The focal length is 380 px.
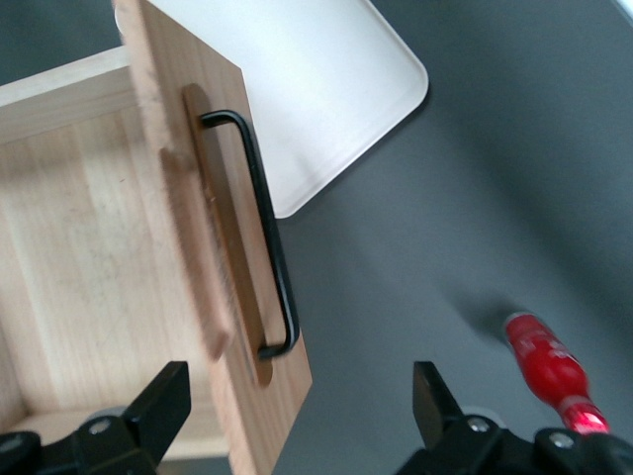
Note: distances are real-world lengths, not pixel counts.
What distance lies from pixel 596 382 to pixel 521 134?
1.038ft

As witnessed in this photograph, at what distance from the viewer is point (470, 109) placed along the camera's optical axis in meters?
0.449

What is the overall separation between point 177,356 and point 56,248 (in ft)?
0.503

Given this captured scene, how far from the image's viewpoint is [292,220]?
0.519m

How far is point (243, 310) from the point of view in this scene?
0.253 metres

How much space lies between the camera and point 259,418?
0.824ft

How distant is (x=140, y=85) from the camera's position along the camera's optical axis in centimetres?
21.2

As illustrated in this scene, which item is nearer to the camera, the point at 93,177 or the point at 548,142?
the point at 93,177

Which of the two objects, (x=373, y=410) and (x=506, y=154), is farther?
(x=373, y=410)

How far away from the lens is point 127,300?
1.144 feet

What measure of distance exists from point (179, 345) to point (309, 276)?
0.719 feet

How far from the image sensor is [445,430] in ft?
0.333

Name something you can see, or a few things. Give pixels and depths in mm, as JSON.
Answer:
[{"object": "dark table", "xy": [475, 189], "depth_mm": 461}, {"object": "thin black handle", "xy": [271, 232], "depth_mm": 247}, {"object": "red bottle", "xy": [548, 371], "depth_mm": 349}, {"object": "white tray", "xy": [317, 89], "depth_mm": 485}]

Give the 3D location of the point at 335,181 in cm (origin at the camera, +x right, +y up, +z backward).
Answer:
(1.9, 7.3, -49.8)

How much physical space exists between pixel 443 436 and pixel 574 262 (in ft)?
1.460

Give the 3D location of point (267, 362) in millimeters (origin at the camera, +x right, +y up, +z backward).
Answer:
(-38, -88, -270)

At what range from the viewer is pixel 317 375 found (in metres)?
0.546

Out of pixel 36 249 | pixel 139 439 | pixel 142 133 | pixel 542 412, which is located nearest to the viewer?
pixel 139 439
